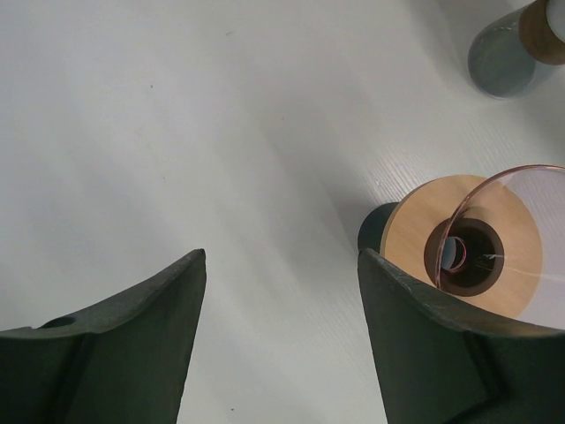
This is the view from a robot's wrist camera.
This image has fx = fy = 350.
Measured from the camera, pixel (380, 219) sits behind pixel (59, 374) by 332 millimeters.
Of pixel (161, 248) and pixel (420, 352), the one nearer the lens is pixel (420, 352).
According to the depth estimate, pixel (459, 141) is 400 millimeters from the camera.
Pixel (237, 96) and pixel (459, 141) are 263 millimeters apart.
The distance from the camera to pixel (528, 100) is 405 millimeters.
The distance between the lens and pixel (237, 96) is 390 millimeters.
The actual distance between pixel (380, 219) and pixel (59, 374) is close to 361 millimeters.
